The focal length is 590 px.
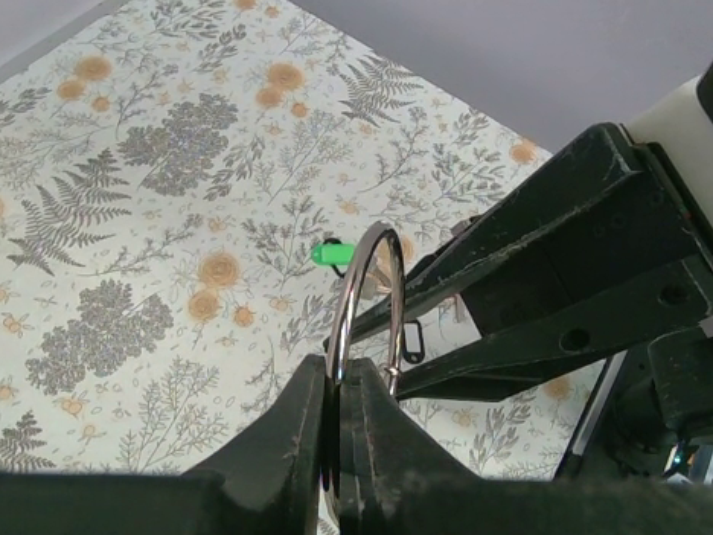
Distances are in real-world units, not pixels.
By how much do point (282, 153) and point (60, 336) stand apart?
0.984ft

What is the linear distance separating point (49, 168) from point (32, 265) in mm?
116

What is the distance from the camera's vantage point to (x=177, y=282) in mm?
563

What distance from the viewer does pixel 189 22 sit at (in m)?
0.745

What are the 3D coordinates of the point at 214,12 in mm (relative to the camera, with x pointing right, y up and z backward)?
(-181, 323, -760)

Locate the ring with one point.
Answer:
(370, 264)

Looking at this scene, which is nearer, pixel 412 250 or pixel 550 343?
pixel 550 343

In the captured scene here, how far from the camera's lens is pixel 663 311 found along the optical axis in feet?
0.600

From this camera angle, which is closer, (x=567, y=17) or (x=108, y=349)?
(x=108, y=349)

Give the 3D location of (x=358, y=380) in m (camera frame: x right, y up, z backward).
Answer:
(0.000, -0.023, -0.121)

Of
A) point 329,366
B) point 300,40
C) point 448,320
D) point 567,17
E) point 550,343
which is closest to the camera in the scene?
point 329,366

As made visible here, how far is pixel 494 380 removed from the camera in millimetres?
239

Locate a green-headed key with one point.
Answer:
(334, 250)

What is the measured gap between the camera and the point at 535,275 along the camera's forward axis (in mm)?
213

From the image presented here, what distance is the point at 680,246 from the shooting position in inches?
7.28

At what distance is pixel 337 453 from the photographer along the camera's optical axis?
0.120 metres

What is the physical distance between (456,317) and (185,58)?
0.442 meters

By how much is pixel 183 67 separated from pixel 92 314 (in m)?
0.329

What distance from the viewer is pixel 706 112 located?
0.182m
